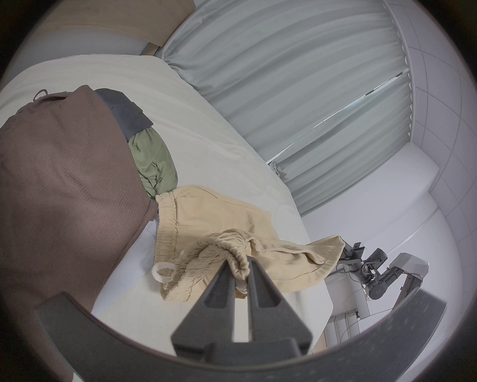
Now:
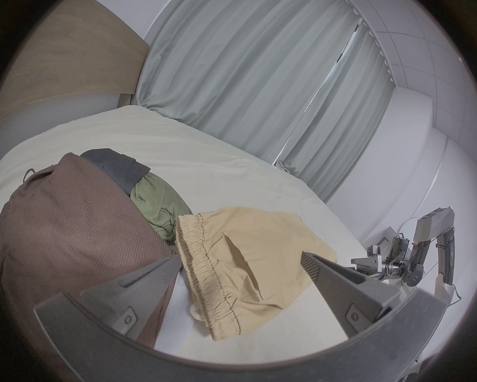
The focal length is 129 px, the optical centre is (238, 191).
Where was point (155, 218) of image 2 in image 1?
[144, 169]
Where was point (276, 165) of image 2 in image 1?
[269, 164]
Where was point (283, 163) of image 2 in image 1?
[277, 165]
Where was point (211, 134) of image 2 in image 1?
[220, 112]
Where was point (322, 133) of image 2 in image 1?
[323, 152]
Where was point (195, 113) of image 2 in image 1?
[212, 86]
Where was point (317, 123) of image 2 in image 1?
[322, 142]
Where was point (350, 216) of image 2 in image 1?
[319, 236]
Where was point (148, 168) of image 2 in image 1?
[151, 123]
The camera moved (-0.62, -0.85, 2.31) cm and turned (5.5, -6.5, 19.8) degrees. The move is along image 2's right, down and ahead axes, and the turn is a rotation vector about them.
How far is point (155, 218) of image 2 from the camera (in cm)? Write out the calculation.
In image 1: (144, 169)
Lens distortion: too large to triangulate
Estimated depth ≈ 16.8 cm
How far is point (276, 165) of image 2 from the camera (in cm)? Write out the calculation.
In image 1: (269, 164)
Lens distortion: small
With the camera's turn undone = (269, 164) rotated by (-5.5, 6.5, -19.8) degrees = (275, 164)
Disparity in x = 275 - 276 = -1 px, too small to triangulate
Estimated depth ≈ 139.1 cm
